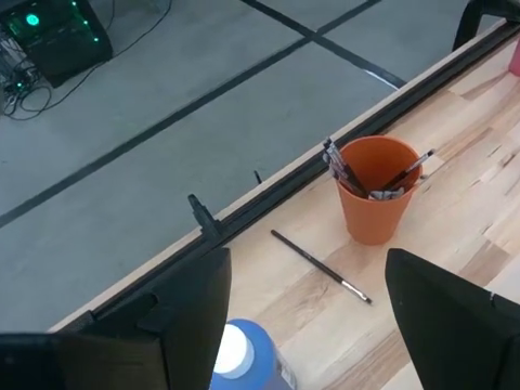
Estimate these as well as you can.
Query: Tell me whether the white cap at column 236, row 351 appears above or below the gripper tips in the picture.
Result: below
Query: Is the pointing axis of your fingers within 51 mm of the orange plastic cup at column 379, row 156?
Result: no
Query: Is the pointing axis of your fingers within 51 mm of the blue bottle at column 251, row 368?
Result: no
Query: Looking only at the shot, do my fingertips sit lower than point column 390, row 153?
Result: yes
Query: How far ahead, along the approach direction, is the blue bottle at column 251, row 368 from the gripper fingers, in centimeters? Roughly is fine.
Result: 7 cm
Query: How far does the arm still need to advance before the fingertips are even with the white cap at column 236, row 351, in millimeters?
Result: 60 mm
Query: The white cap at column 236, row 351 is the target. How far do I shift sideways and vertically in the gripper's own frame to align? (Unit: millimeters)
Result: left: 37 mm / down: 94 mm
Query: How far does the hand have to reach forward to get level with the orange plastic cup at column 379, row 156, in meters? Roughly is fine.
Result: 0.26 m
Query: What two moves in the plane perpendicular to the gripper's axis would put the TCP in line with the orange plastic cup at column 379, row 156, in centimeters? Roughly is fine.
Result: right: 9 cm / down: 3 cm
